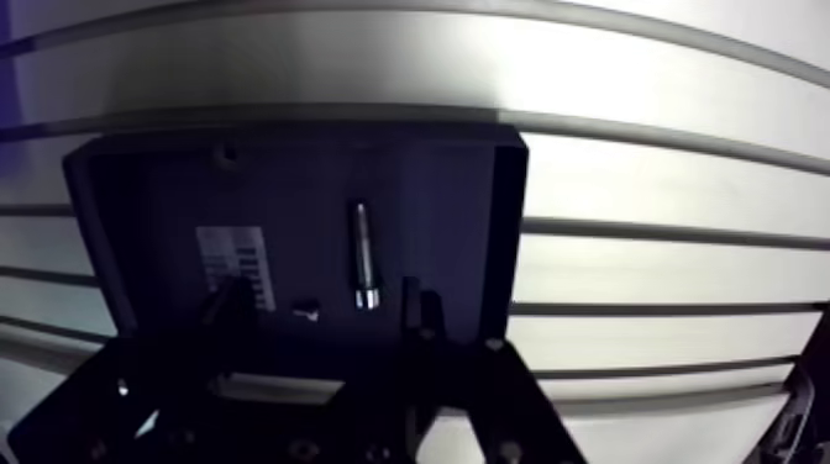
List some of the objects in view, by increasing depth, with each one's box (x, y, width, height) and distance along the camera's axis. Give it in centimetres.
- black open box: [64, 122, 463, 257], 20.8 cm
- small metal part: [350, 201, 30, 110], 21.7 cm
- small metal part: [290, 299, 31, 24], 23.6 cm

